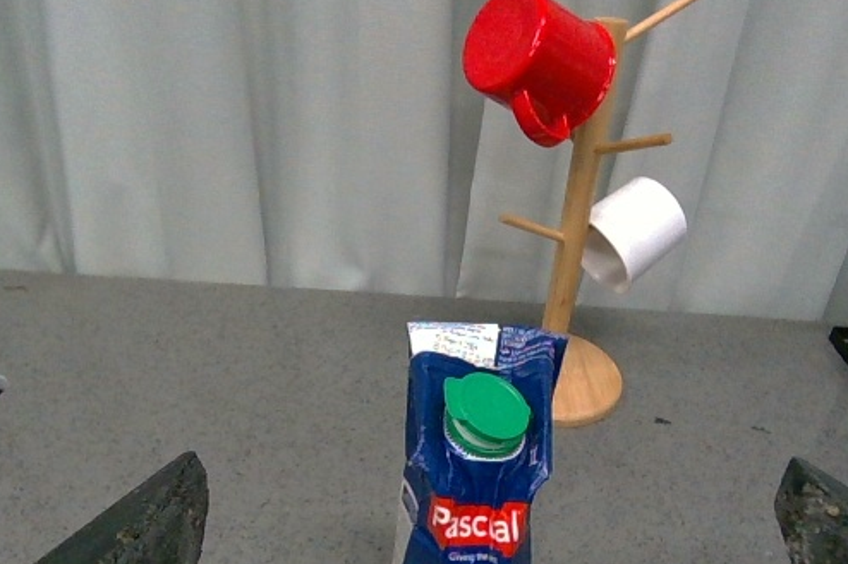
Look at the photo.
what correction lines the end effector up with the red cup? horizontal and vertical

In the wrist camera view, aligning the jaws with the red cup takes a move of 54 millimetres right and 20 millimetres up.

what's the forward distance to the red cup from the fingertips along the gripper's axis

Ignoring sideways offset, the red cup is ahead of the fingertips along the approach axis by 342 millimetres.

